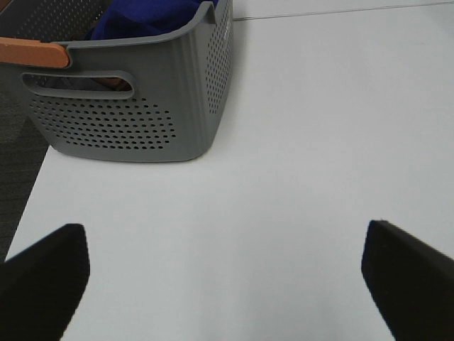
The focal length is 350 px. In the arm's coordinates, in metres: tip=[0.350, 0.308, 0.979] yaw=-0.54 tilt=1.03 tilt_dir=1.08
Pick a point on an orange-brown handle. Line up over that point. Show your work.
Orange-brown handle: pixel (32, 53)
Going straight down, the gripper lands: below the image
Gap right in the image ≈ -0.184 m
Gap up in the image ≈ 0.225 m
Image right, in the arm's axes = (cos(yaw), sin(yaw)) = (cos(-0.54), sin(-0.54)) = (0.858, -0.514)
Image up, in the arm's axes = (-sin(yaw), cos(yaw)) = (0.514, 0.858)
Move = gap right × image right + gap up × image up = -0.184 × (0.858, -0.514) + 0.225 × (0.514, 0.858) = (-0.042, 0.288) m
New position = tip + move = (0.350, 0.308) + (-0.042, 0.288) = (0.308, 0.596) m
Distance to move = √((-0.042)² + 0.288²) = 0.291 m
Lined up to begin with (within 0.02 m)? 0.291 ≥ 0.02, so no
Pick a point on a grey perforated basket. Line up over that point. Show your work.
Grey perforated basket: pixel (142, 106)
Going straight down, the gripper lands: below the image
Gap right in the image ≈ -0.099 m
Gap up in the image ≈ 0.225 m
Image right, in the arm's axes = (cos(yaw), sin(yaw)) = (cos(-0.54), sin(-0.54)) = (0.858, -0.514)
Image up, in the arm's axes = (-sin(yaw), cos(yaw)) = (0.514, 0.858)
Move = gap right × image right + gap up × image up = -0.099 × (0.858, -0.514) + 0.225 × (0.514, 0.858) = (0.031, 0.244) m
New position = tip + move = (0.350, 0.308) + (0.031, 0.244) = (0.381, 0.552) m
Distance to move = √(0.031² + 0.244²) = 0.246 m
Lined up to begin with (within 0.02 m)? 0.246 ≥ 0.02, so no
